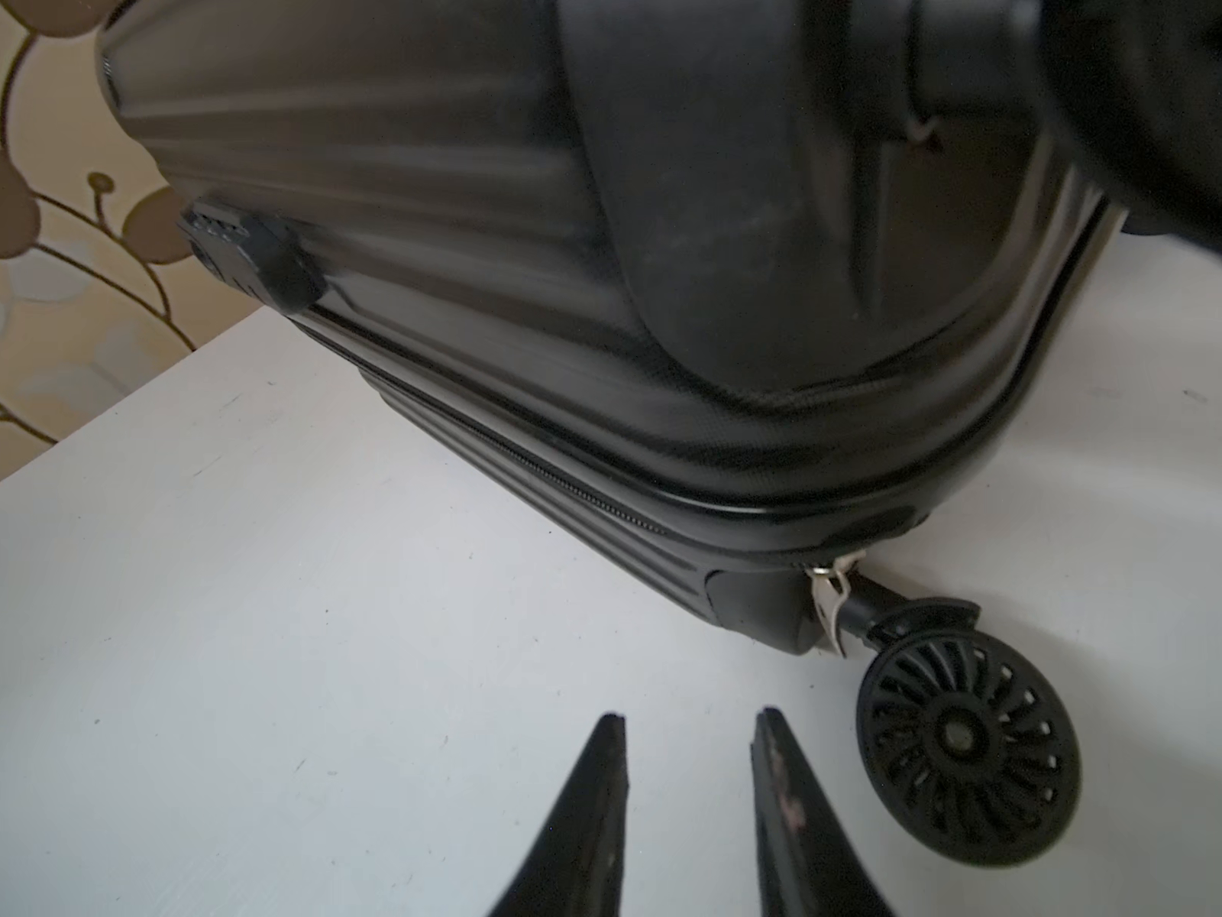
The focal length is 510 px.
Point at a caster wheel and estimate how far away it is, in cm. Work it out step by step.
Position in the image: (966, 737)
Opposite edges: (878, 793), (1060, 702)
Span in the image = √((1060 - 878)² + (793 - 702)²) = 203 px
Real span ≈ 5.7 cm
Distance = focal length · real span / span in the image = 510 · 5.7 / 203 = 14.3 cm
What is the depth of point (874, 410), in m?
0.083
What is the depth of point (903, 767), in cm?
15.1
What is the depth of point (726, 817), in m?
0.169
